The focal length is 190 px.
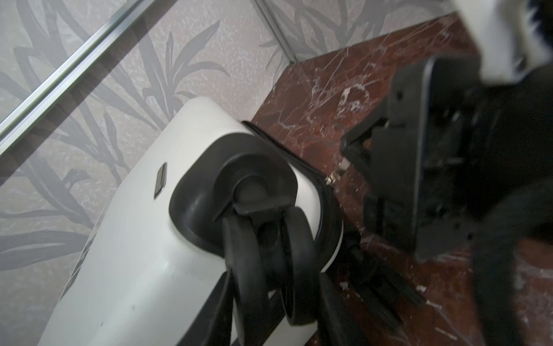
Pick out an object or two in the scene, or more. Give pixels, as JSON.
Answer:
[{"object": "black caster wheel", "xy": [242, 254]}]

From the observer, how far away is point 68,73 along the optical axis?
40.2 centimetres

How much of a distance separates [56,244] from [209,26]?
26.21 inches

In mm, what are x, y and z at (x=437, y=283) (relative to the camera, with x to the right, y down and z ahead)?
(167, 108, 201)

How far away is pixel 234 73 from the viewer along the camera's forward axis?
2.169 feet

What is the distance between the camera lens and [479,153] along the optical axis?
7.7 centimetres

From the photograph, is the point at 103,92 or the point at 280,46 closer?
the point at 103,92

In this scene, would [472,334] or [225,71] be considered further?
[225,71]

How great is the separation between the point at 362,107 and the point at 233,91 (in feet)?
1.462

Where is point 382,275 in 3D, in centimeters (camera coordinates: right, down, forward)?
(11.7, 10.6, 21.3)

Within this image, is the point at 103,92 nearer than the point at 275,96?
Yes

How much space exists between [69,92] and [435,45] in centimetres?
76.3

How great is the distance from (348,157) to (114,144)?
1.885ft

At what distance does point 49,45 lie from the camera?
40.2cm

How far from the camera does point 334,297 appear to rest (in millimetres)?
74

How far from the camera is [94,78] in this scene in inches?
17.75

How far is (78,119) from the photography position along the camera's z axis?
44.6 centimetres

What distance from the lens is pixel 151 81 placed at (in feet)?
1.705
